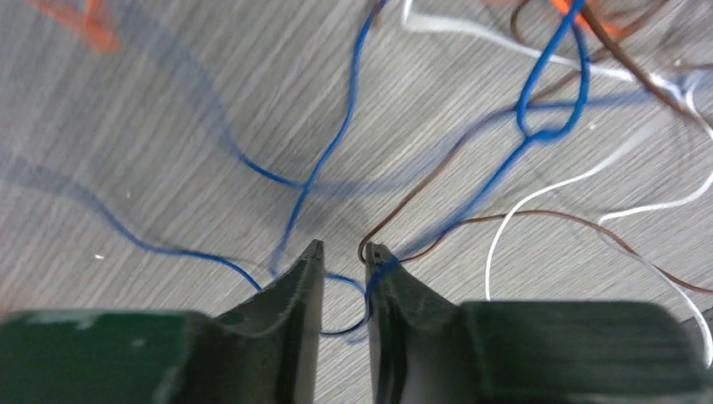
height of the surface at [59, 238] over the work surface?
Relative to the work surface, the height of the surface at [59, 238] is 0.000 m.
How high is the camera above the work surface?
The camera is 0.126 m above the work surface.
